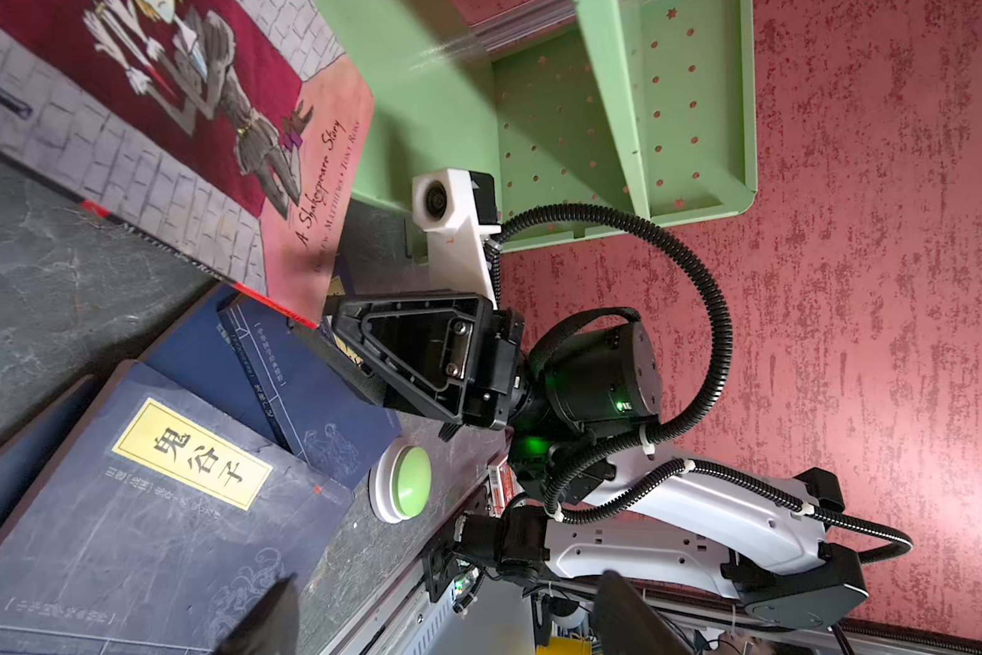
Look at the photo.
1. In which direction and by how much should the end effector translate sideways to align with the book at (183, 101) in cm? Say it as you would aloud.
Nine centimetres left
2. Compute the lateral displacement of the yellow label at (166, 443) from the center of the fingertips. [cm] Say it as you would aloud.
Sixteen centimetres left
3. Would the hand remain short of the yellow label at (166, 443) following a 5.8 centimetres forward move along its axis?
Yes
